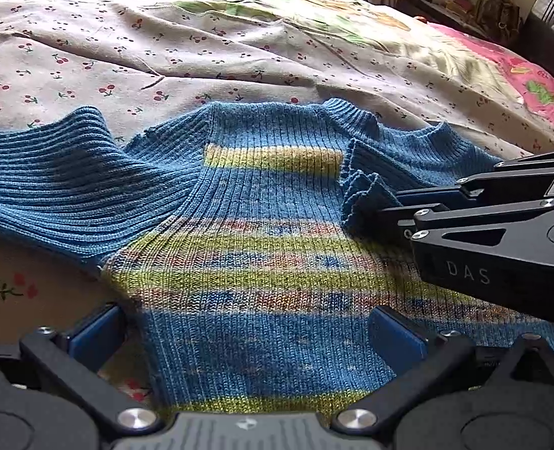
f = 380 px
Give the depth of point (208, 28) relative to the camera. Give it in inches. Close to 15.9 in.
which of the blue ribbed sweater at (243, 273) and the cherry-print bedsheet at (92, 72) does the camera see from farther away The cherry-print bedsheet, it's more distant.
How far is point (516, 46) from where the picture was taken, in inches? Roughly 44.3 in from the viewpoint.
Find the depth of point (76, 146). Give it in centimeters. It's roughly 16.9 cm from the lens.
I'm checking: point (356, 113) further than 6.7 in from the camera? Yes.
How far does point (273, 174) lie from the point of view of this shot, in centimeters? Point (273, 174) sits about 22.0 cm away.
